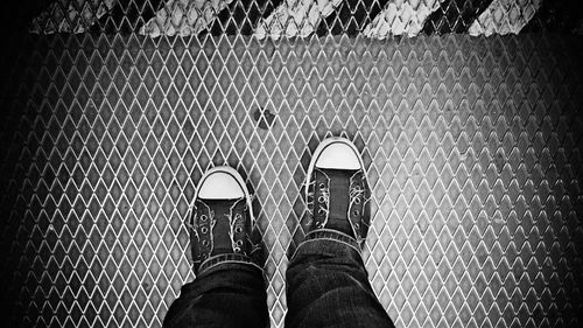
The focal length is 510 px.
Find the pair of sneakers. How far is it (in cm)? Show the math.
Position in the image: (322, 201)
Edge pixels: (191, 229), (366, 182)
Size in the image = √((366 - 191)² + (229 - 182)²) = 181 px
Real size ≈ 27.3 cm
Depth = focal length × real size / size in the image = 510 × 27.3 / 181 = 76.9 cm
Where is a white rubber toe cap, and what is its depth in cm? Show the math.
Position in the image: (220, 185)
Edge pixels: (198, 187), (240, 185)
Size in the image = √((240 - 198)² + (187 - 185)²) = 42 px
Real size ≈ 6.3 cm
Depth = focal length × real size / size in the image = 510 × 6.3 / 42 = 76.5 cm
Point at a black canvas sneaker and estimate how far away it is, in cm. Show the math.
Position in the image: (338, 190)
Edge pixels: (331, 138), (343, 234)
Size in the image = √((343 - 331)² + (234 - 138)²) = 97 px
Real size ≈ 14.5 cm
Depth = focal length × real size / size in the image = 510 × 14.5 / 97 = 76.2 cm
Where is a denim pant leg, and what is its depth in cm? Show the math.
Position in the image: (222, 299)
Edge pixels: (166, 315), (265, 288)
Size in the image = √((265 - 166)² + (315 - 288)²) = 103 px
Real size ≈ 13.8 cm
Depth = focal length × real size / size in the image = 510 × 13.8 / 103 = 68.3 cm
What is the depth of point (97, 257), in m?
0.784
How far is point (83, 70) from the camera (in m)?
0.767
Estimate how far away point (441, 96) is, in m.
0.773
